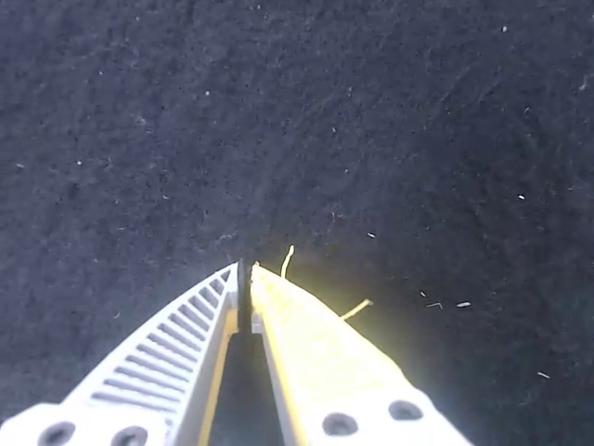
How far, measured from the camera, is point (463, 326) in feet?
0.450

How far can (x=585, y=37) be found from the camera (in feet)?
0.468

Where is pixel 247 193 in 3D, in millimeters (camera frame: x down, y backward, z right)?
(-7, -130, -12)

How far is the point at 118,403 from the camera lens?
76 millimetres

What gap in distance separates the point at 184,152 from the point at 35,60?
0.051m

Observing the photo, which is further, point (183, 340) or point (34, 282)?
point (34, 282)

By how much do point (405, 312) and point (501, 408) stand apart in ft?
0.148

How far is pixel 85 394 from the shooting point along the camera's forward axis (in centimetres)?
7.7

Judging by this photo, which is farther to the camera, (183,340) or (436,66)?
(436,66)

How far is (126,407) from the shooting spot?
7.5 cm

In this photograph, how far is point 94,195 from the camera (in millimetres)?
126

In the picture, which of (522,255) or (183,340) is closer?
(183,340)

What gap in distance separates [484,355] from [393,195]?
0.060m

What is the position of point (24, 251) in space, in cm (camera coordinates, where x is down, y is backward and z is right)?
(1.0, -12.4, -7.7)

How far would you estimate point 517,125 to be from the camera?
14.0 cm

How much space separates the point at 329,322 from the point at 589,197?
107 mm

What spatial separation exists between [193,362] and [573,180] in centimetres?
13.4

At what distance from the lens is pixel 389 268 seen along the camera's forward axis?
0.439 feet

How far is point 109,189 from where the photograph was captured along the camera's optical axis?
0.416 feet

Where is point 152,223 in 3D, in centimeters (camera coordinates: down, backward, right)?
(0.2, -12.7, -4.0)

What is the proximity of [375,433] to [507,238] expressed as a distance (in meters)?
0.095
